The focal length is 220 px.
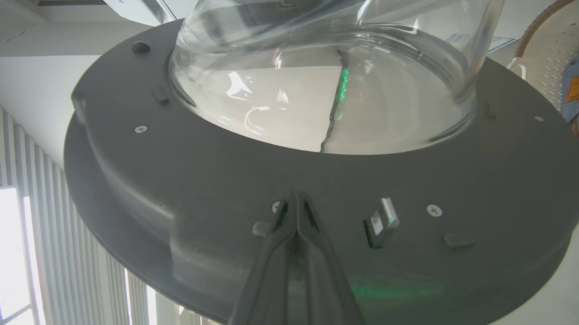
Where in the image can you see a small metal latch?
[382,220]

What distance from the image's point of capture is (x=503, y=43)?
17.20 inches
